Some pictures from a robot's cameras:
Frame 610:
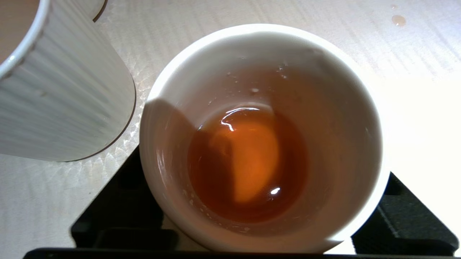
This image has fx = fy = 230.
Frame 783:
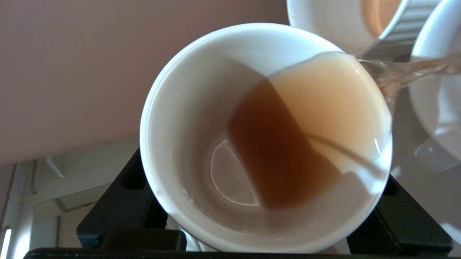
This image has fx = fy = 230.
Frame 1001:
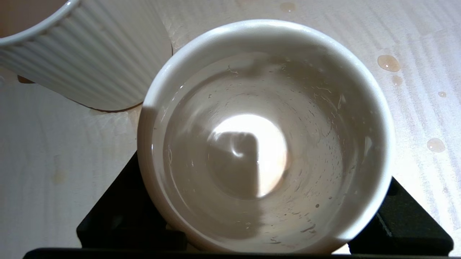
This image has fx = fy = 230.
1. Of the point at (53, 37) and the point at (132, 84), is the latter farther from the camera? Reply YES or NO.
YES.
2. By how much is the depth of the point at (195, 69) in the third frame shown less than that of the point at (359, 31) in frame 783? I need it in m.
0.097 m.
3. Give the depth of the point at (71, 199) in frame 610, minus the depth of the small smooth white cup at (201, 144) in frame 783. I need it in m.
0.034 m.
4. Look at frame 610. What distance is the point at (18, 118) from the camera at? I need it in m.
Around 0.115 m.
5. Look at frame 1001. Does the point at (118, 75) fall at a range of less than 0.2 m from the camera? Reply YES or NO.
YES.
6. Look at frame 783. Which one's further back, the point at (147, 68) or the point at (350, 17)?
The point at (147, 68).
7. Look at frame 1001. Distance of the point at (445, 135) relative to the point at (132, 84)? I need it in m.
Around 0.229 m.
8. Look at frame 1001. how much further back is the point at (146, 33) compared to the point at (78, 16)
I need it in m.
Around 0.044 m.
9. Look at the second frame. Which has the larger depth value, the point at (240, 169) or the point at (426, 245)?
The point at (240, 169).
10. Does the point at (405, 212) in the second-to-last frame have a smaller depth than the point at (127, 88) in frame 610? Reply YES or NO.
YES.
